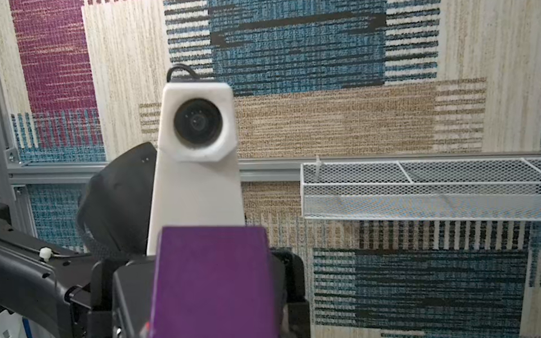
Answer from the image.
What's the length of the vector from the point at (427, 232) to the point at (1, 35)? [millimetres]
773 mm

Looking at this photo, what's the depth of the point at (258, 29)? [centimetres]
56.6 cm

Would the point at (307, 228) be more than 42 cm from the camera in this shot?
Yes

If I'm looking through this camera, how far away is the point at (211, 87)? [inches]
6.7 in

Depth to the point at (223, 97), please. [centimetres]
17.2 cm

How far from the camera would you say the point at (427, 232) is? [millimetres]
656 mm

